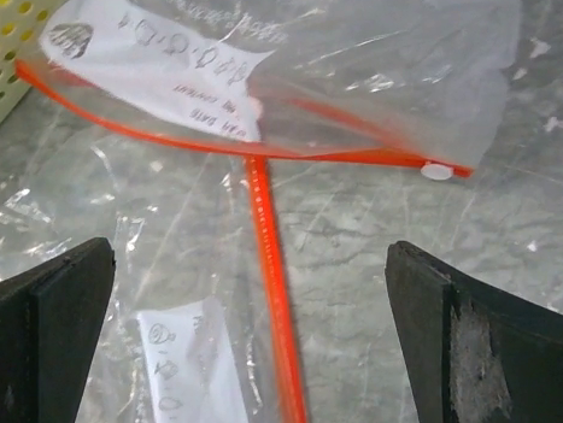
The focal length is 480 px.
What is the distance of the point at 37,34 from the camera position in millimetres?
258

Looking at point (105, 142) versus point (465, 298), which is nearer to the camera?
point (465, 298)

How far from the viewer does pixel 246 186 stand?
284 millimetres

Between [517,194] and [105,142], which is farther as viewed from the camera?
[105,142]

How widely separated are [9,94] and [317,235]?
208mm

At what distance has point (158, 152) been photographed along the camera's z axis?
11.45 inches

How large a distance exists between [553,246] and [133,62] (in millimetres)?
241

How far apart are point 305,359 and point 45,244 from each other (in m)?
0.18

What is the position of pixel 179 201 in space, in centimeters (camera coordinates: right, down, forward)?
(-6.4, -0.6, 29.2)

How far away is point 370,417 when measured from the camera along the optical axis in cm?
28.8

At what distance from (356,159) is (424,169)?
0.125 ft

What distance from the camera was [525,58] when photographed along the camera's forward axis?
253 millimetres

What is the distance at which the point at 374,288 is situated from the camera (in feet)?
0.92

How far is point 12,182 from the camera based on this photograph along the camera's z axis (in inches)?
12.17

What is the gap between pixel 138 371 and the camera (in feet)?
1.01

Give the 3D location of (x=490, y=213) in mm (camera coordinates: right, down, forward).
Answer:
(115, 1, 265)

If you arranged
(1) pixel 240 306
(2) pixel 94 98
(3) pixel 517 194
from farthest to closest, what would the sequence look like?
1. (1) pixel 240 306
2. (3) pixel 517 194
3. (2) pixel 94 98

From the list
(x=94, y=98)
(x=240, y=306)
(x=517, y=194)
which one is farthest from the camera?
(x=240, y=306)

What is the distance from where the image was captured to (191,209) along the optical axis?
291mm

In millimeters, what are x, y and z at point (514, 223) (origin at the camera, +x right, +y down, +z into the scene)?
(128, 6, 264)

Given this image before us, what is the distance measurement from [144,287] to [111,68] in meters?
0.14

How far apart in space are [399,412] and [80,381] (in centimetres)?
21.6
